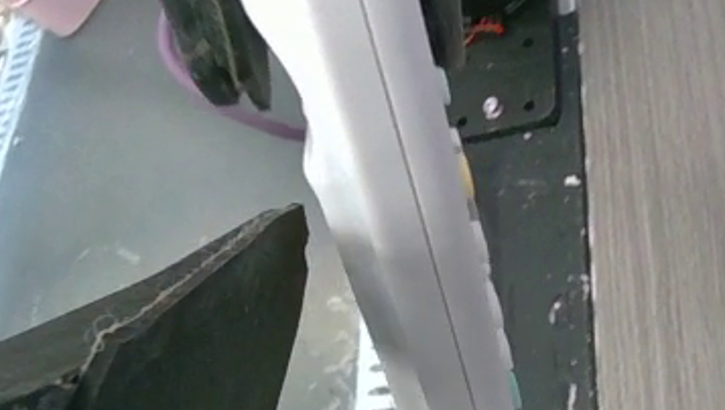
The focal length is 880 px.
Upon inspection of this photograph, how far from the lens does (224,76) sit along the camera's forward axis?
0.118 m

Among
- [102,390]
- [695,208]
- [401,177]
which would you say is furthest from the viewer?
[695,208]

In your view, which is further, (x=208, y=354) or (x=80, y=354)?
(x=208, y=354)

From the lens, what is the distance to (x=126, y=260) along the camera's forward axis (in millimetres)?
605

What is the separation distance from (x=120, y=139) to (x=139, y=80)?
4.8cm

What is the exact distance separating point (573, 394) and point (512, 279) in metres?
0.067

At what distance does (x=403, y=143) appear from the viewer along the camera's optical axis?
0.355 ft

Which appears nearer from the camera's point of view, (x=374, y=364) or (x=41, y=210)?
(x=374, y=364)

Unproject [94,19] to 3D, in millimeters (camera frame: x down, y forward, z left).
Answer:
(-149, 741, 209)

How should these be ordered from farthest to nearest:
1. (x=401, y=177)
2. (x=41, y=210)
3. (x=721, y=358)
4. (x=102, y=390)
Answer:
(x=41, y=210) > (x=721, y=358) > (x=401, y=177) > (x=102, y=390)

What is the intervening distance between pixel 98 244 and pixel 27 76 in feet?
0.668

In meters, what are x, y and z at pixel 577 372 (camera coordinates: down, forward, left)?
(0.077, 0.399, -0.099)

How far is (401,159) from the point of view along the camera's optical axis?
0.109 meters

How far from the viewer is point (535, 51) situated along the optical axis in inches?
18.50

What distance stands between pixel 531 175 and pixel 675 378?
130 mm

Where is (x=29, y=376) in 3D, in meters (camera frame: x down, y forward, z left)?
(0.015, 0.086, 0.029)

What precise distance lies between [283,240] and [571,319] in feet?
0.961

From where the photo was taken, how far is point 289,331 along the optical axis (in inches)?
5.83

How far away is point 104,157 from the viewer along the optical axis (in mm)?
662

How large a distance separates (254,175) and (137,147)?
0.119 meters

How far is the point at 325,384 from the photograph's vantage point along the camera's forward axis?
1.563 ft

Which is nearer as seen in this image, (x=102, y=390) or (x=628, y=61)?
(x=102, y=390)

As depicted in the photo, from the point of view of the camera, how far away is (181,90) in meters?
0.643
